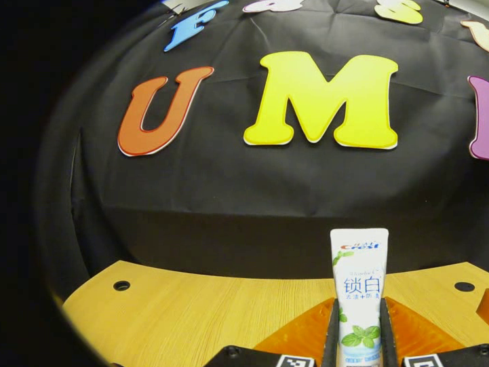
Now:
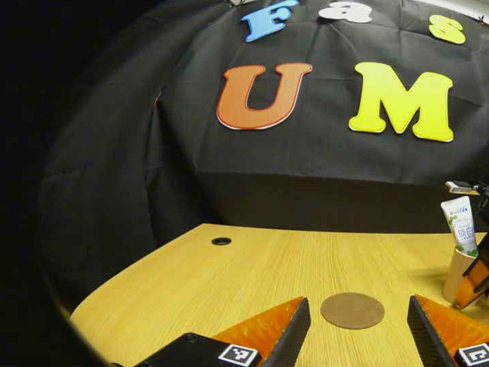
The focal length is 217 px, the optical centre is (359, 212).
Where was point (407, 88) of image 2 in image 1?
[328, 78]
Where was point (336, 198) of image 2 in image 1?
[231, 239]
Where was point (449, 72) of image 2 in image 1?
[395, 55]
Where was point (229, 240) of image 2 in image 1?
[128, 284]
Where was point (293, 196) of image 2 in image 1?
[184, 237]
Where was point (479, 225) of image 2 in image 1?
[437, 259]
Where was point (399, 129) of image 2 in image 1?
[313, 136]
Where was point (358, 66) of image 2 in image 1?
[264, 59]
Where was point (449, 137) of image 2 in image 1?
[391, 142]
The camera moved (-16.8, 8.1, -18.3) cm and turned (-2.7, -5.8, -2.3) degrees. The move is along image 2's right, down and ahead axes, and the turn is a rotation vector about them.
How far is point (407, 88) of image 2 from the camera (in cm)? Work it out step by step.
In image 1: (328, 78)
Lens distortion: too large to triangulate
Estimated depth ≈ 58.7 cm
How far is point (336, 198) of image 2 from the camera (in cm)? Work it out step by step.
In image 1: (231, 239)
Lens distortion: too large to triangulate
Estimated depth ≈ 61.4 cm
